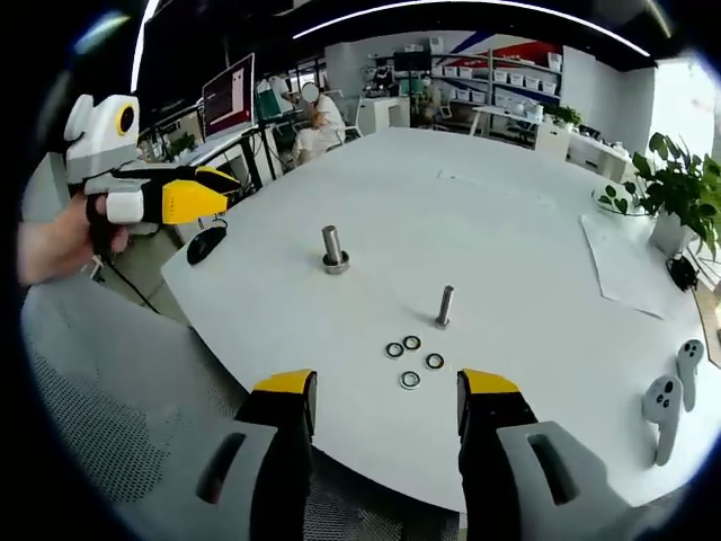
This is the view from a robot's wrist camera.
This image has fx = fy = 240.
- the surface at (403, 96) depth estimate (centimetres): 313.1
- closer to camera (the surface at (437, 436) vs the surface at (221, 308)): surface at (437, 436)
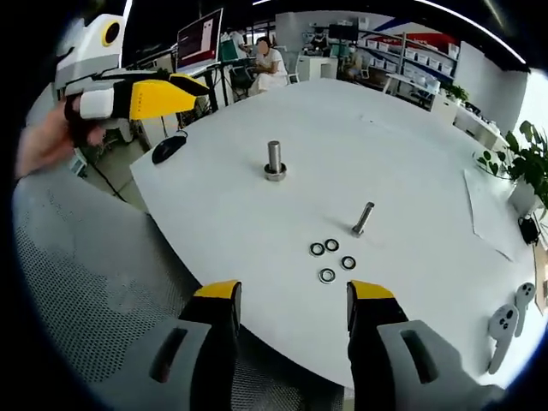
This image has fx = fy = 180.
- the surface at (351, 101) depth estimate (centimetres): 62.2
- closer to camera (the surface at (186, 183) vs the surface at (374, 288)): surface at (374, 288)
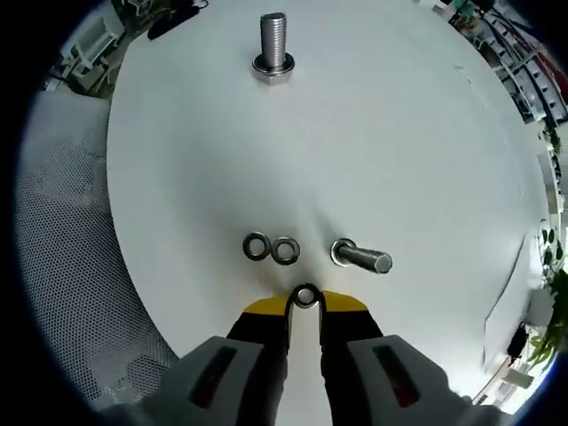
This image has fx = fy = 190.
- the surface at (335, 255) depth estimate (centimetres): 12.5
